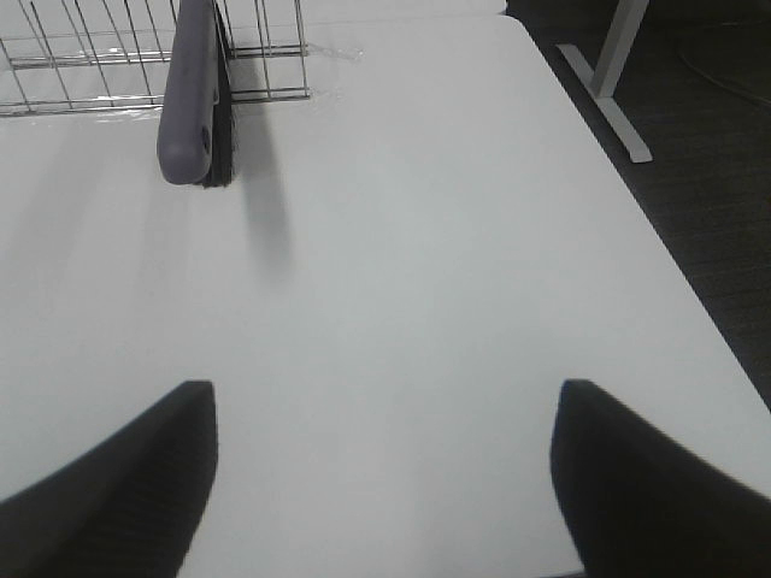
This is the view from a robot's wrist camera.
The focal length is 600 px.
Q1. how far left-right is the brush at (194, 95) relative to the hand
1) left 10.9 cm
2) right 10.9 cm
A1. 1)

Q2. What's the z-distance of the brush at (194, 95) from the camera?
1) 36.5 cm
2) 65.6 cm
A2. 1)

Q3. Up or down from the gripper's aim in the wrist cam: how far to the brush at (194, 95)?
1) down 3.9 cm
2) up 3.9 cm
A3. 2)

